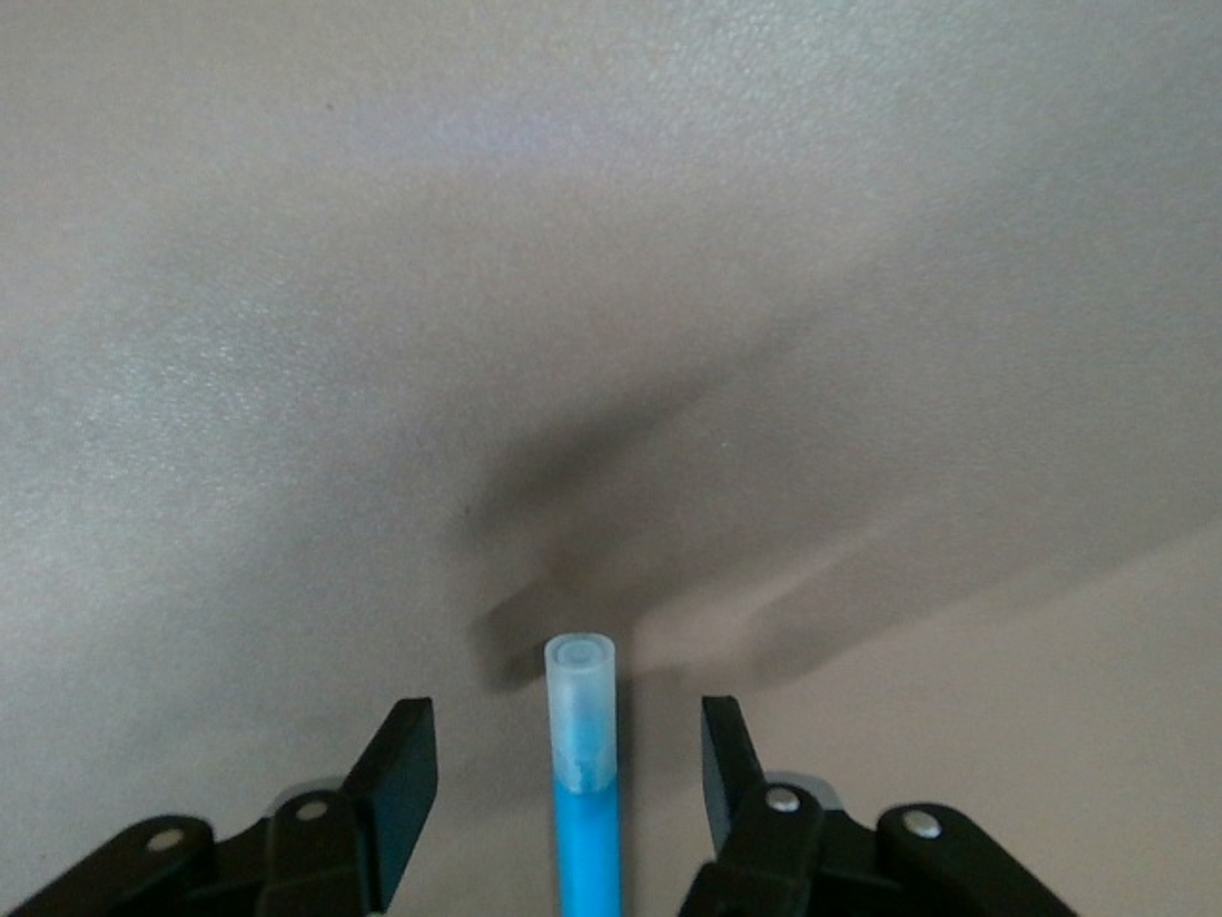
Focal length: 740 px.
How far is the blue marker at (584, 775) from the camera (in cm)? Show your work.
Physical size ~ 1.5 cm
Edges: (553, 776), (617, 774)
Size in pixels = sqrt((617 - 553)**2 + (776 - 774)**2) = 64 px
Depth = focal length * physical size / size in pixels = 740 * 1.5 / 64 = 17.3 cm
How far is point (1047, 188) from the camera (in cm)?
13.4
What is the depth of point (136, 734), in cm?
18.0
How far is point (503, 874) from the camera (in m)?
0.196
